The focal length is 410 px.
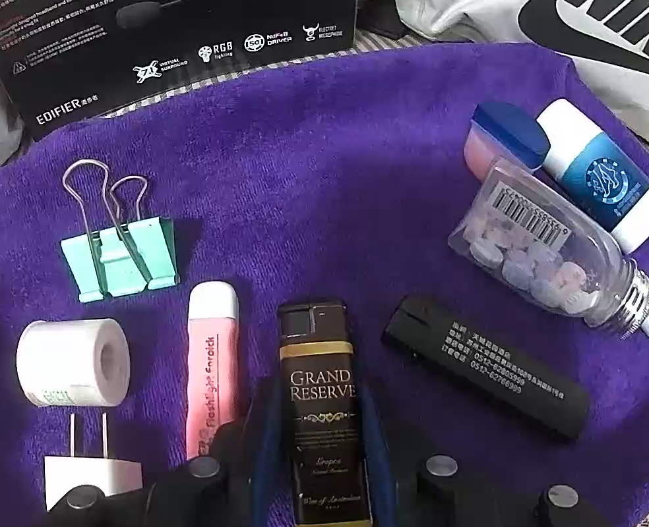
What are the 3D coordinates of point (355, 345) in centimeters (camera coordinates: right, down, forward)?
(1.0, 2.7, 13.4)

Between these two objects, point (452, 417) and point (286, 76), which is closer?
point (452, 417)

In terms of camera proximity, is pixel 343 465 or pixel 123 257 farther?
pixel 123 257

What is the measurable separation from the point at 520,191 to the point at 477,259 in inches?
1.26

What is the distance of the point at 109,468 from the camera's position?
89mm

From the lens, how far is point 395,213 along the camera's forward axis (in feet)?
0.529

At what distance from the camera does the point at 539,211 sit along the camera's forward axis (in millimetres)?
122

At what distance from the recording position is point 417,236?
0.156 metres

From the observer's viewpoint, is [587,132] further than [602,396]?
Yes

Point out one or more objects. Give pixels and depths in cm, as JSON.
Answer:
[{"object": "matte black bar", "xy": [485, 367], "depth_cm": 11.9}, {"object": "glossy black-and-gold rectangular lighter", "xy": [324, 422], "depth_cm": 11.1}, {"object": "pink plastic tube", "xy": [214, 363], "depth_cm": 11.7}, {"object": "fuzzy purple towel", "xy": [326, 172], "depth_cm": 17.0}]

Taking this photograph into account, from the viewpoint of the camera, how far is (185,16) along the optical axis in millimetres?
174

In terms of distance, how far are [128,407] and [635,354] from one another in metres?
0.199

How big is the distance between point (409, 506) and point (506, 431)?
70 mm

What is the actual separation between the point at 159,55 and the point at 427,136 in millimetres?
148

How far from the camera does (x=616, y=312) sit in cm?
11.4

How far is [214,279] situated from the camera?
0.144 m

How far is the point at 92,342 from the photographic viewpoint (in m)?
0.104

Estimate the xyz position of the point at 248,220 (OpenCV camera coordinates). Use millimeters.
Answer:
(-30, -17, 158)
